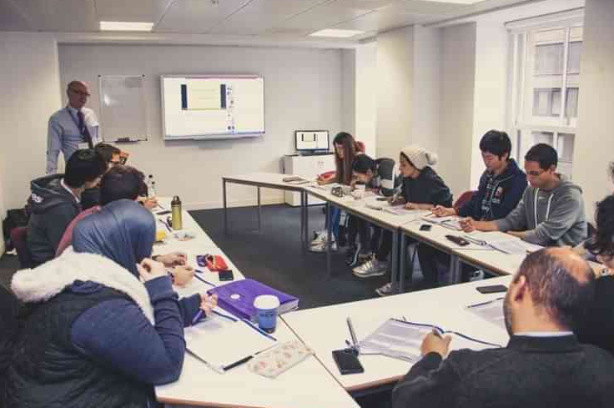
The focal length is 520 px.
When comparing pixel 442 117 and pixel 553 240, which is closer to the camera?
pixel 553 240

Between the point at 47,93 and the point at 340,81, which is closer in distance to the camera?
the point at 47,93

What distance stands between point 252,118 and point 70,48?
2.54 metres

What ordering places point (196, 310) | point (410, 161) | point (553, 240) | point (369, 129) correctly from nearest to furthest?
point (196, 310) < point (553, 240) < point (410, 161) < point (369, 129)

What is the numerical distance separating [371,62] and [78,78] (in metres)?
4.15

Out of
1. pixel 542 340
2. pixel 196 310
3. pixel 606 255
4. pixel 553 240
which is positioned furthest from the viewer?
pixel 553 240

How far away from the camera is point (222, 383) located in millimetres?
1653

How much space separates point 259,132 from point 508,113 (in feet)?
11.4

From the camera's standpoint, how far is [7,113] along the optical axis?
5852 millimetres

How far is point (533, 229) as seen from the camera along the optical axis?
3.25 meters

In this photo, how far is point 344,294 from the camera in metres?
4.39

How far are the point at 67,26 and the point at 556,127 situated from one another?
528cm

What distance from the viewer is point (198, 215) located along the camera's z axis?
7393mm

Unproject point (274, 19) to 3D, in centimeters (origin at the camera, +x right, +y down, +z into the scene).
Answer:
(-34, -192, 548)

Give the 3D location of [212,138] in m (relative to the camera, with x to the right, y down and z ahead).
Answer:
(-1.36, -0.94, 7.50)

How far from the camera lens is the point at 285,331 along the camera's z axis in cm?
203

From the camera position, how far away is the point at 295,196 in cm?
789

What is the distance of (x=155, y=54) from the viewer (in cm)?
708

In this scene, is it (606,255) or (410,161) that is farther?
(410,161)

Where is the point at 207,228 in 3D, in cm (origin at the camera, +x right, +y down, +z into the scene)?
(-128, 31, 669)

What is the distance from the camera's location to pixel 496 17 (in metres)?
5.49

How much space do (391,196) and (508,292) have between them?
353 centimetres

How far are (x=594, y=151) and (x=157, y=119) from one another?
17.5 feet
